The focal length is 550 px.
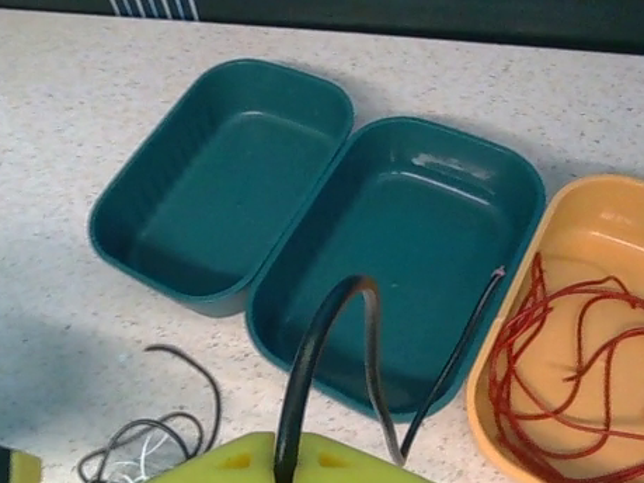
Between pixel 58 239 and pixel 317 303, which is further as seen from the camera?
pixel 58 239

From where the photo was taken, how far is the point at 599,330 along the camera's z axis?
43.8cm

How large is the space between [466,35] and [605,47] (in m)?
0.138

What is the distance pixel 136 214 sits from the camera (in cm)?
50.0

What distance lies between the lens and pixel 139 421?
428mm

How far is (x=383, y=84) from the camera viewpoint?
0.590 metres

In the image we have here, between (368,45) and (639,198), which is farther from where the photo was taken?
(368,45)

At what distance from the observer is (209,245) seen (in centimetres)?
50.4

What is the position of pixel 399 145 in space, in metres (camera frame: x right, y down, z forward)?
(0.068, -0.086, 0.500)

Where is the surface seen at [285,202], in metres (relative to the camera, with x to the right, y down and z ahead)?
(-0.035, -0.036, 0.520)

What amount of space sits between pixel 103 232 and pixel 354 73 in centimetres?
31.5

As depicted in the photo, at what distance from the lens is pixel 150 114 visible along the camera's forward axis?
1.962 feet

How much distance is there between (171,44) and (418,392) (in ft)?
1.614

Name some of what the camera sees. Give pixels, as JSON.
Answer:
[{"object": "black cable", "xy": [309, 354]}, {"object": "red cable", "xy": [599, 365]}]

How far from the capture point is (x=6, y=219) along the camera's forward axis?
0.542 meters

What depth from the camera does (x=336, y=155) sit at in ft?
1.534

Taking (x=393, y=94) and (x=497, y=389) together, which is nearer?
(x=497, y=389)

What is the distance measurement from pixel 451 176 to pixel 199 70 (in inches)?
12.34
